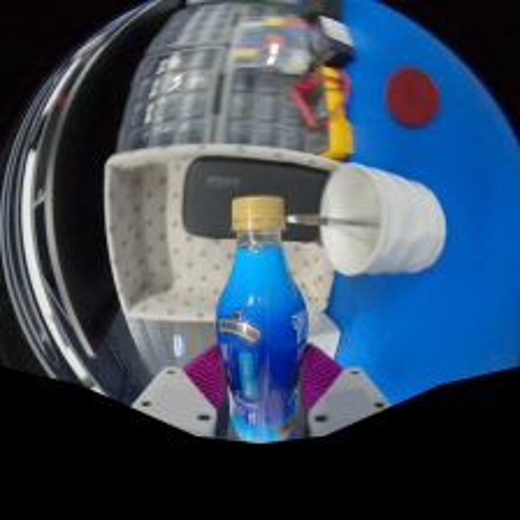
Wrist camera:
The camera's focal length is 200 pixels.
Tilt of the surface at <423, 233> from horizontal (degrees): 87°
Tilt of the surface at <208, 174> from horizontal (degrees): 89°
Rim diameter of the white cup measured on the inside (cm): 7.6 cm
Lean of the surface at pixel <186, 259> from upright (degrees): 0°
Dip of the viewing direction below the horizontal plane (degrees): 12°
